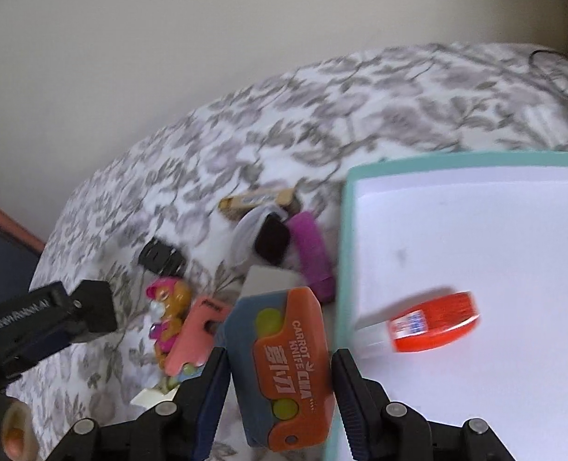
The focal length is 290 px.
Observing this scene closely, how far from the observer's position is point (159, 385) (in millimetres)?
185

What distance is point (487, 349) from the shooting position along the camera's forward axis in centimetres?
12.7

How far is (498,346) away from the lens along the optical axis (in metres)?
0.125

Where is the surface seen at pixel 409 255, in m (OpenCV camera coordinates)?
(0.087, 0.015, 0.183)

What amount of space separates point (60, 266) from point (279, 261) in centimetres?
55.6

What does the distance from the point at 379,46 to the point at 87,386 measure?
646 mm

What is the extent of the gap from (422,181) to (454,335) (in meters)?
0.121

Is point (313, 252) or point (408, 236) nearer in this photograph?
point (408, 236)

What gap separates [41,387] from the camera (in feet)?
1.023

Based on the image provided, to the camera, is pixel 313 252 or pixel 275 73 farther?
pixel 275 73

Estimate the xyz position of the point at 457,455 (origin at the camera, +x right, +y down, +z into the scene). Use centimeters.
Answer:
(5.0, 6.0, 5.0)

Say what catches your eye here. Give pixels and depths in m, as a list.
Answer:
- orange carrot knife toy [284, 366]: 0.101 m
- teal-rimmed tray [347, 241]: 0.183 m

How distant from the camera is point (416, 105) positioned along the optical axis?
26.4cm

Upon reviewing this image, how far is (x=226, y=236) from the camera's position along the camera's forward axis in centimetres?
27.6

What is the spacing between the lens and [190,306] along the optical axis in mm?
232

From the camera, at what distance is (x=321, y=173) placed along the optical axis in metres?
0.265

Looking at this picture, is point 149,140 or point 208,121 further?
point 149,140

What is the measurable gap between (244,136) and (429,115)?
0.230 meters
